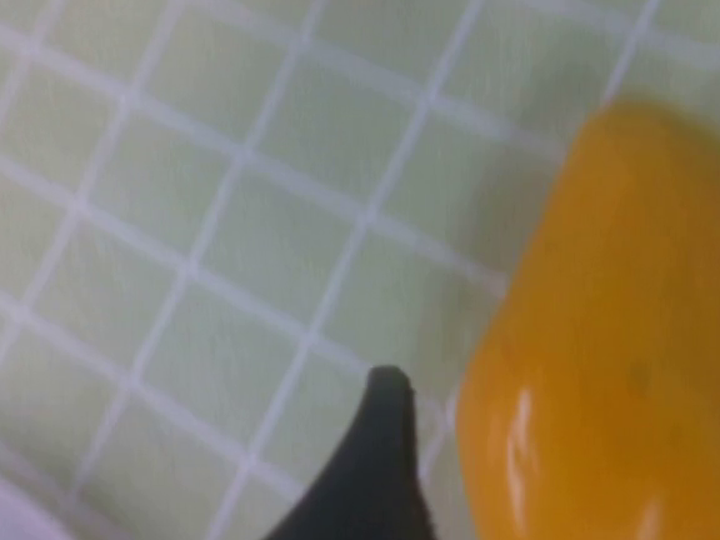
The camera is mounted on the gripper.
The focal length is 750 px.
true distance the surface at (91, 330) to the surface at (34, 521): 60 mm.
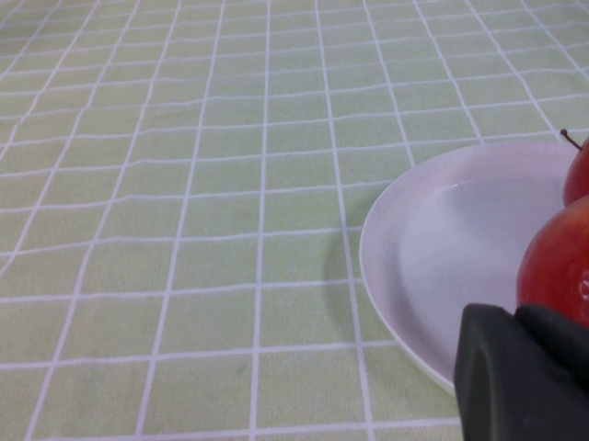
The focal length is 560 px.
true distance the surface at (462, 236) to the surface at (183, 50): 329 mm.
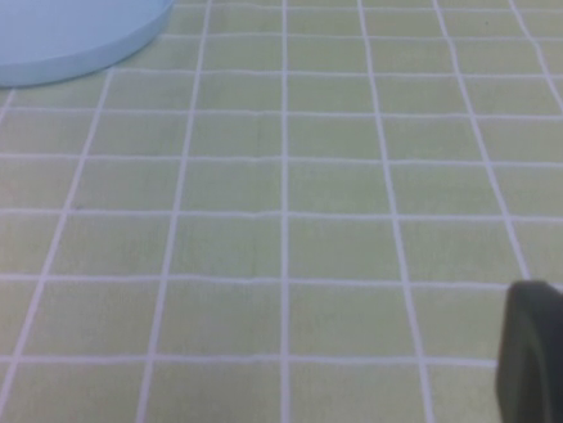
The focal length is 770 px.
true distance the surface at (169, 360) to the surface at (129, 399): 19 mm.
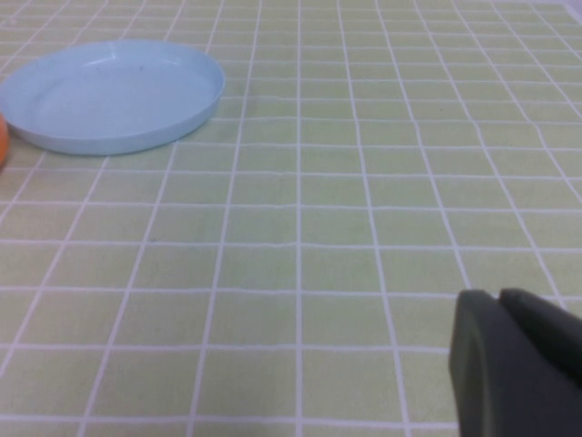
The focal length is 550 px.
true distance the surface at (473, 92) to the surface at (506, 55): 98 mm.
